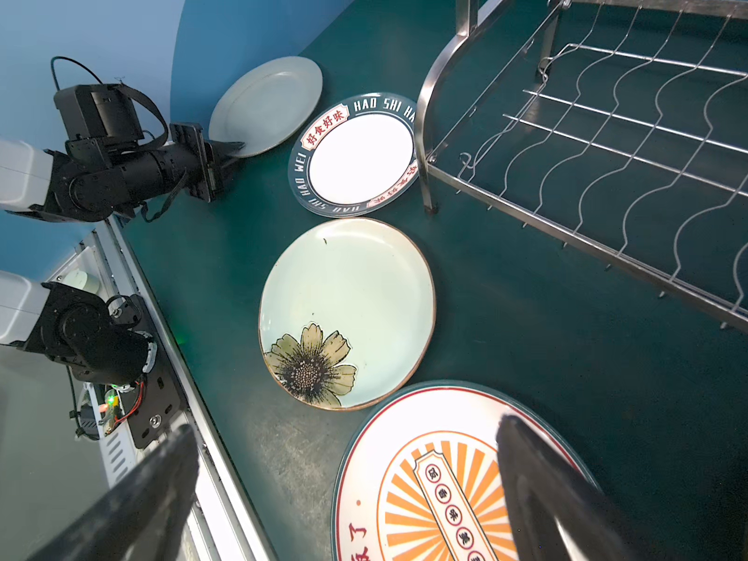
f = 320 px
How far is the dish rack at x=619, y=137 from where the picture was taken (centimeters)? 32.7 centimeters
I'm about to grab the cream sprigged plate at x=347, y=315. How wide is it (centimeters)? 20.4 centimeters
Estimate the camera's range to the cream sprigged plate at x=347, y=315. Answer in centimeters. 35.5 centimeters
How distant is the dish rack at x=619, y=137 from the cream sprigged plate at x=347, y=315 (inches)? 13.1 inches
